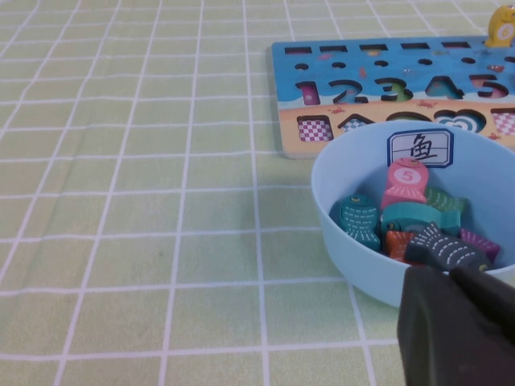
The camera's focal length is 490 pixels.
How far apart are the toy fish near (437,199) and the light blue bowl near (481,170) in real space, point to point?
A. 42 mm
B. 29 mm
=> B
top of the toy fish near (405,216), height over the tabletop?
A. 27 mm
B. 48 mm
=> A
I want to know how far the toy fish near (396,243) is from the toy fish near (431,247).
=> 22 mm
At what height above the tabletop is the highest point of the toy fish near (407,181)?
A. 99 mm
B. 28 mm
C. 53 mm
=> B
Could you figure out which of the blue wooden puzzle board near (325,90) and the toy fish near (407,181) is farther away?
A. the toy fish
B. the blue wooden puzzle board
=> B
